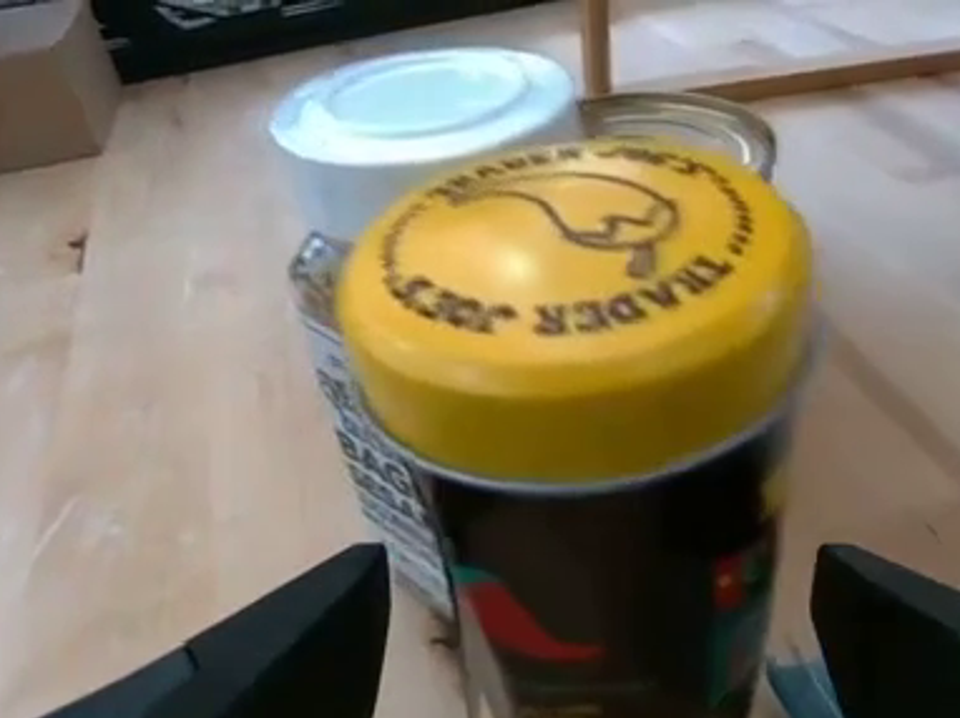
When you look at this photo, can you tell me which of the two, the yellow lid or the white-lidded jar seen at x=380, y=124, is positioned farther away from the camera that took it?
the white-lidded jar
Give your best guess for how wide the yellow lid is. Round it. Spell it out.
four centimetres
